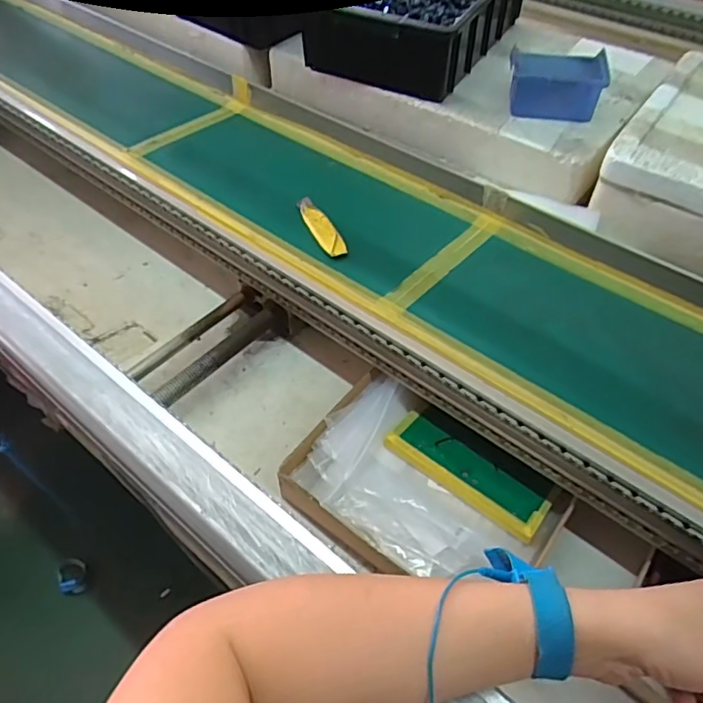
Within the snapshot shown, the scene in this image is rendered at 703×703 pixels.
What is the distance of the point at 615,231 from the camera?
1.916 feet

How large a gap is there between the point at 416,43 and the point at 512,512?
48.1 centimetres

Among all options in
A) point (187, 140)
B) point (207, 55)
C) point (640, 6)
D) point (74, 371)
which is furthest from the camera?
point (640, 6)

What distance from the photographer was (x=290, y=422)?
1.878 ft

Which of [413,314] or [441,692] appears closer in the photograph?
[441,692]

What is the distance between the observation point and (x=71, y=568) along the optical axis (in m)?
1.061

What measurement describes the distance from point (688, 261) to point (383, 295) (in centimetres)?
30.0

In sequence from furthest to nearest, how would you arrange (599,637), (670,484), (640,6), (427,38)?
(640,6), (427,38), (670,484), (599,637)

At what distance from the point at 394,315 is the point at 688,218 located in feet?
0.957

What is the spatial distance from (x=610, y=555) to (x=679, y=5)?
3.270 feet

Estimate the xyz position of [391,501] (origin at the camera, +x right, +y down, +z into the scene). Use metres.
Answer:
(0.034, 0.128, 0.494)

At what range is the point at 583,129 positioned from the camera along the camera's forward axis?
622 mm

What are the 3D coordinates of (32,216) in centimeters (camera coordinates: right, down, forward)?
(-42.0, -17.8, 76.3)

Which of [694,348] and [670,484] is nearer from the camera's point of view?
[670,484]

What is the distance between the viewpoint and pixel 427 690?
0.968ft

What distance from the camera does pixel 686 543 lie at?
41.0 centimetres

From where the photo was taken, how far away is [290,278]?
559 mm

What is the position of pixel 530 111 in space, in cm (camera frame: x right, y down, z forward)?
(19.4, -26.0, 62.7)

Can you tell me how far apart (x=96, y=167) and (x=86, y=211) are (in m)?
0.107

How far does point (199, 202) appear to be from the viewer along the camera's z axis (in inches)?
23.99

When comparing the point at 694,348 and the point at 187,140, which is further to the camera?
the point at 187,140

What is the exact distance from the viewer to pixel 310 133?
70.8 centimetres

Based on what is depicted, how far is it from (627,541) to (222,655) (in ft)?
1.077
